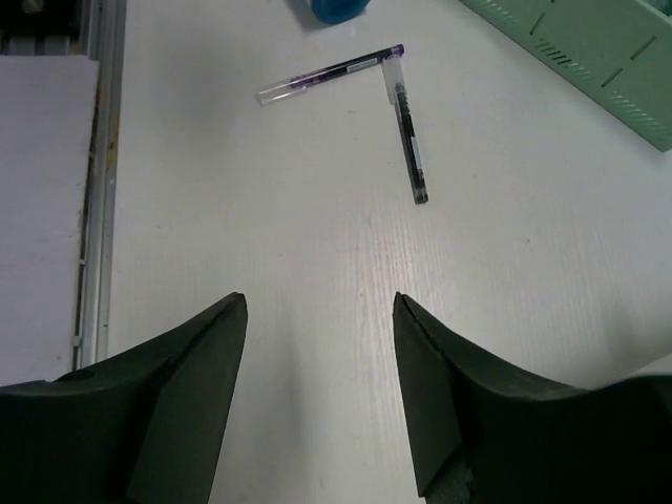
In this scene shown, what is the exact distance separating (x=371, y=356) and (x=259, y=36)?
1.002 ft

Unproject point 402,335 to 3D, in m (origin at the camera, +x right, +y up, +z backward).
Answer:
(0.021, -0.025, -0.131)

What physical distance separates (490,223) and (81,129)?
1.165 ft

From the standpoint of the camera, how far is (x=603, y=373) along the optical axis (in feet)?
1.05

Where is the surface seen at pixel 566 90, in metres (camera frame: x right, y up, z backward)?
(0.215, 0.156, -0.380)

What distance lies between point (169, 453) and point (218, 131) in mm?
318

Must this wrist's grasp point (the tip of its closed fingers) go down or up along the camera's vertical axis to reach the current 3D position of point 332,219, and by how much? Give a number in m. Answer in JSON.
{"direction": "up", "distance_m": 0.048}

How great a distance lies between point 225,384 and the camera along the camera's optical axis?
0.403ft

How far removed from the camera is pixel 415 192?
1.135 ft

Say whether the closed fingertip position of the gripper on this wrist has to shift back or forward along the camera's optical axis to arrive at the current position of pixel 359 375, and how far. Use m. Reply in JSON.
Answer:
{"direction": "forward", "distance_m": 0.163}

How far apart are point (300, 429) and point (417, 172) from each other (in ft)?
0.74

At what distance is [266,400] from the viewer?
305mm

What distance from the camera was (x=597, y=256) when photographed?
342 mm

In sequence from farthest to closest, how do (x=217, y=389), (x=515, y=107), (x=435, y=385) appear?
(x=515, y=107), (x=217, y=389), (x=435, y=385)

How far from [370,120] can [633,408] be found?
35.5cm

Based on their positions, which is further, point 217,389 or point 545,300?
point 545,300

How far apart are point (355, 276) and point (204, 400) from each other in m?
0.23

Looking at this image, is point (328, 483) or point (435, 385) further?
point (328, 483)

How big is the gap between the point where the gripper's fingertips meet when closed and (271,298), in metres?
0.18

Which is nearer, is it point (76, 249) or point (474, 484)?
point (474, 484)

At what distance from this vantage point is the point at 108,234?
0.33m

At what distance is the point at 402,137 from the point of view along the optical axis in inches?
14.14

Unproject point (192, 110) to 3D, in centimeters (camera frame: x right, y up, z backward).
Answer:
(-12.6, 12.9, -35.9)

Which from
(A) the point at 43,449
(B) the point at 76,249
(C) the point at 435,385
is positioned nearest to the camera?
(A) the point at 43,449

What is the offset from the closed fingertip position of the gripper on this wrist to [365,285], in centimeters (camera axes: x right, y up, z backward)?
(3.0, -0.5, -17.9)

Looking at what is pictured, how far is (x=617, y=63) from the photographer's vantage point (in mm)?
339

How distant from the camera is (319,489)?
29.2 cm
